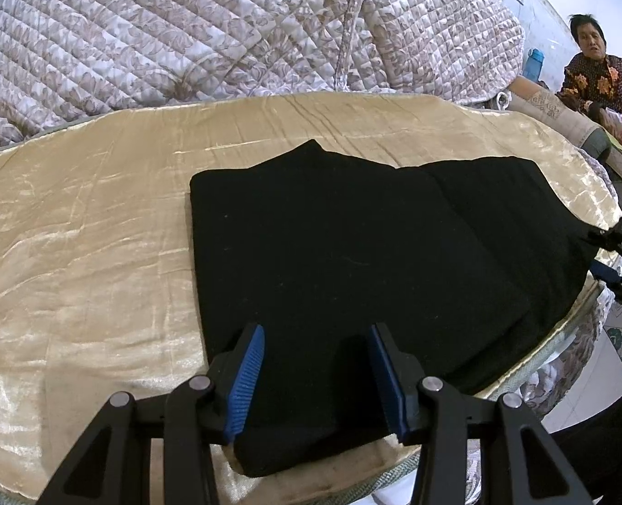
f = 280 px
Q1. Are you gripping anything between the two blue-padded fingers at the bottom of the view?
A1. No, the fingers look open, above the dark cloth

Q2. Of pixel <317, 490> and pixel <115, 190>, is the latter farther from the camera? (yes/no)
A2. Yes.

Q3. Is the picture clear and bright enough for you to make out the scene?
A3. Yes, the scene is well lit and mostly clear, though the dark cloth shows little detail.

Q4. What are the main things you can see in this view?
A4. Dark folded cloth, shiny gold fabric, quilted fabric, gripper fingers, a seated person, a blue bottle

Q5. Find the depth of the point at pixel <364, 271>. Reply in plain English.
A5. The estimated depth of the point at pixel <364, 271> from the camera is 0.155 m.

